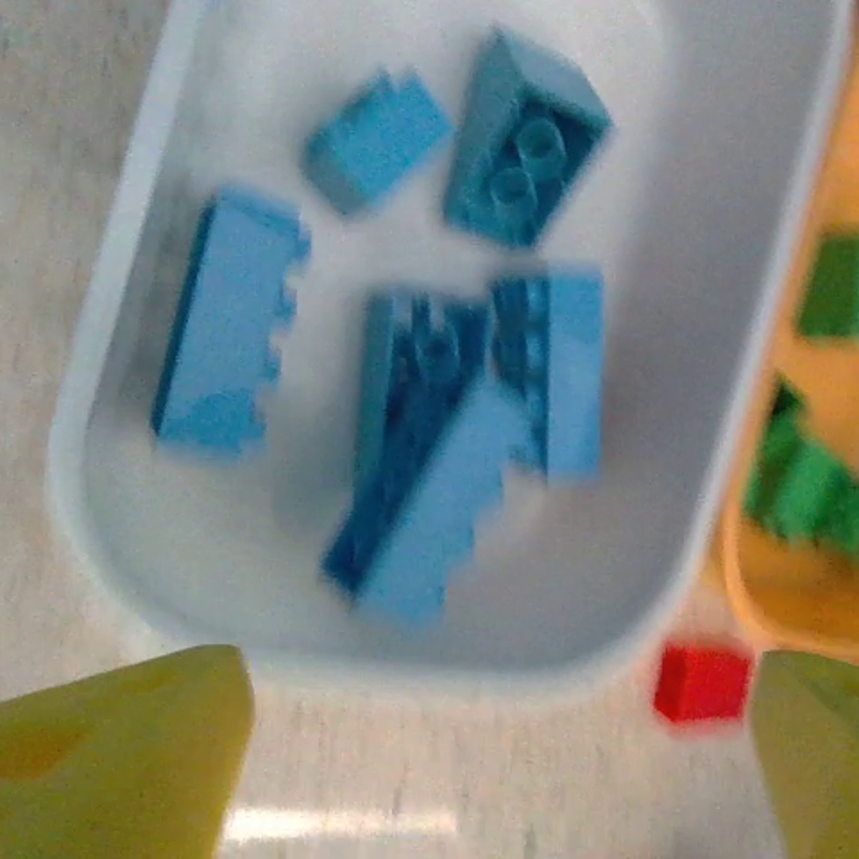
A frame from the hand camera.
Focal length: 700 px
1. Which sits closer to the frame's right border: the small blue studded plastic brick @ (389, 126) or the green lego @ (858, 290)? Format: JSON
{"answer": "the green lego"}
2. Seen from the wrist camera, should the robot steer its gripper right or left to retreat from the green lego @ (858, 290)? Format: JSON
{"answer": "left"}
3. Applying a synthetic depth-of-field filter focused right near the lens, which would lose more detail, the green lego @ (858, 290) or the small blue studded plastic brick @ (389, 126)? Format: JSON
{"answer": "the green lego"}
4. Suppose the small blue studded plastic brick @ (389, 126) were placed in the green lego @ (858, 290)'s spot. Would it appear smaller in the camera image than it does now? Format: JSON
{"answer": "yes"}
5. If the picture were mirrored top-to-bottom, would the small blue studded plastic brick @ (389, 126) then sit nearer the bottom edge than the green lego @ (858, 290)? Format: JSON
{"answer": "yes"}
